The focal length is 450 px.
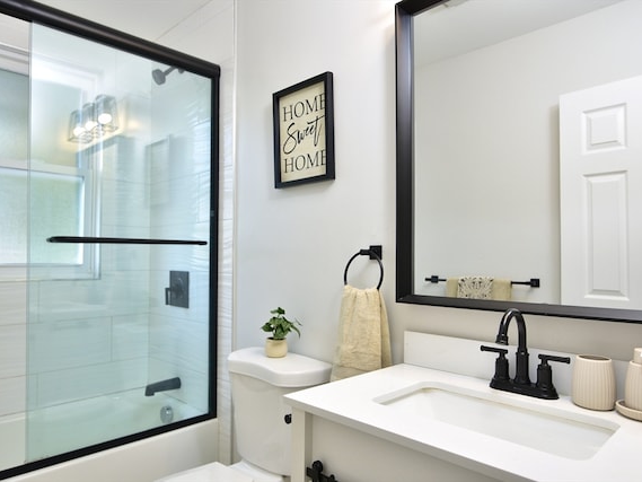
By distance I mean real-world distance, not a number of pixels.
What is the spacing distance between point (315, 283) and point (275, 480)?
0.66m

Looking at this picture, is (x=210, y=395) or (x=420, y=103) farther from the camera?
(x=210, y=395)

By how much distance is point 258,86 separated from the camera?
196 cm

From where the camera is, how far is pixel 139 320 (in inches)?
76.9

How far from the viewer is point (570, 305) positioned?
1.05m

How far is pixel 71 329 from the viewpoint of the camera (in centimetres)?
174

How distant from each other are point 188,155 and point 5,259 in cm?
97

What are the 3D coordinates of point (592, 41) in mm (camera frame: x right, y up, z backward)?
(632, 464, -1046)

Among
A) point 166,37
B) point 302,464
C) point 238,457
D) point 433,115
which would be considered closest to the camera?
point 302,464

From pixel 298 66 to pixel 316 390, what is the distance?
1.24 metres

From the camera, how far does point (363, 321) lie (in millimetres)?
1351

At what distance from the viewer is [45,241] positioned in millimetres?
1665

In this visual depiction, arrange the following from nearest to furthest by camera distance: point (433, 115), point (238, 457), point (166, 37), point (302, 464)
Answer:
1. point (302, 464)
2. point (433, 115)
3. point (238, 457)
4. point (166, 37)

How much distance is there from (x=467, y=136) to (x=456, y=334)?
1.84ft

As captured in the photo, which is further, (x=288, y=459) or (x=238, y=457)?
(x=238, y=457)

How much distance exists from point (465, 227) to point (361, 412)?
0.61m

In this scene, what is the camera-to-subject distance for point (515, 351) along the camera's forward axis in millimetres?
1126

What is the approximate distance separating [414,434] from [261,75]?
1613mm

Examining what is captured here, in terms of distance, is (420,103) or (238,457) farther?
(238,457)

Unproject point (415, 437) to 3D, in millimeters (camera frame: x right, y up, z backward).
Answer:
(168, -348, -800)

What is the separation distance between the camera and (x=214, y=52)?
218 cm

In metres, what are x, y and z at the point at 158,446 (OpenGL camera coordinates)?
(-0.66, -0.84, -1.85)

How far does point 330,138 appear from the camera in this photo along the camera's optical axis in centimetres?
158
